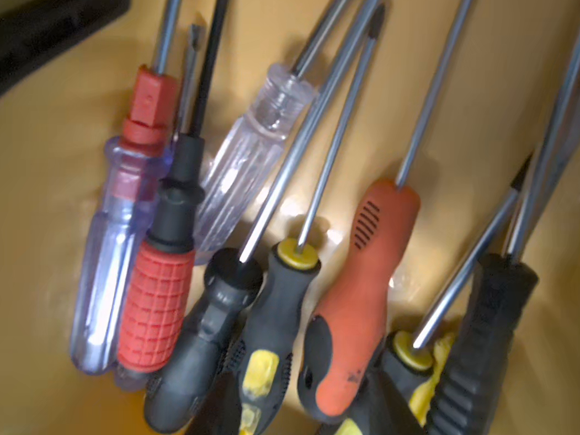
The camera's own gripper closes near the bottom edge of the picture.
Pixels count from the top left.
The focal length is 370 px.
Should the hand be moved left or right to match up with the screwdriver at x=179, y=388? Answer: To line up with the screwdriver at x=179, y=388, the gripper must shift left.
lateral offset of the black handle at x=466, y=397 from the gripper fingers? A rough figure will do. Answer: Measured left/right from the fingertips, the black handle at x=466, y=397 sits 5 centimetres right.
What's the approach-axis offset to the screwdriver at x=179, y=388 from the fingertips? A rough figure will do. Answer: The forward offset of the screwdriver at x=179, y=388 from the gripper's fingertips along the tool axis is 3 centimetres.
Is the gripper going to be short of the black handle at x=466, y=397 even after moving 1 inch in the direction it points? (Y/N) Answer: N.
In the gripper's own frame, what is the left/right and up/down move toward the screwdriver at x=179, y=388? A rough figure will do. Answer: In gripper coordinates, pointing the fingers straight at the screwdriver at x=179, y=388 calls for a shift of 4 centimetres left and 3 centimetres down.
